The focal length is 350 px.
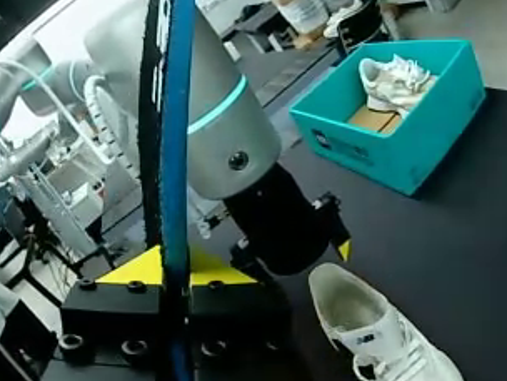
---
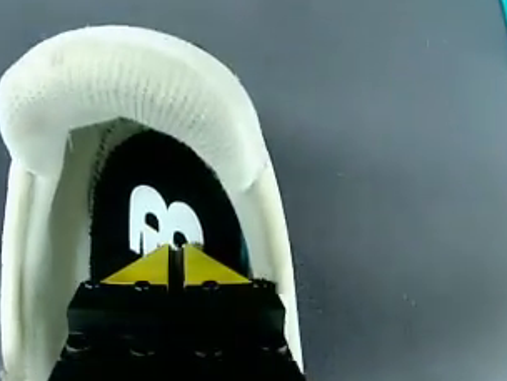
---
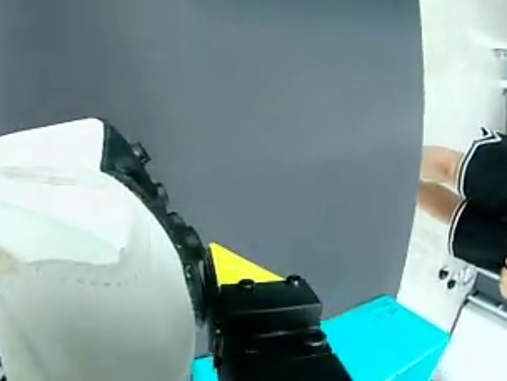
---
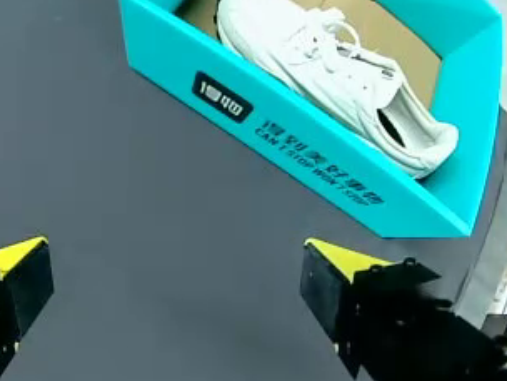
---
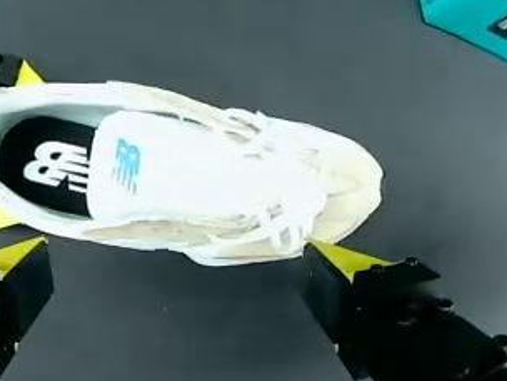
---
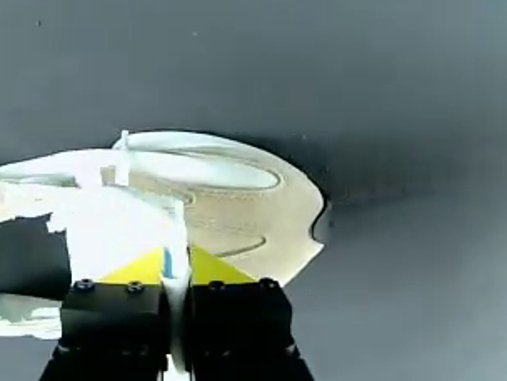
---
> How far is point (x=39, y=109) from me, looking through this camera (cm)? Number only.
18
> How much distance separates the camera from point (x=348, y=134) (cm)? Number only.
22
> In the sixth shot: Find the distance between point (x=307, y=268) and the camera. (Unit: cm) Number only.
23
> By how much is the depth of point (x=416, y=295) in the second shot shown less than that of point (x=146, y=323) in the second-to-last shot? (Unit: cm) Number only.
6
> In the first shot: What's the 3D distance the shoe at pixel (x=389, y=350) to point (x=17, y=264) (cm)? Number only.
201
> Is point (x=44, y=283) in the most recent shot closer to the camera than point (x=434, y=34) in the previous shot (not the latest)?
Yes.
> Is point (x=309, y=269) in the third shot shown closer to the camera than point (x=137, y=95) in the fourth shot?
No.
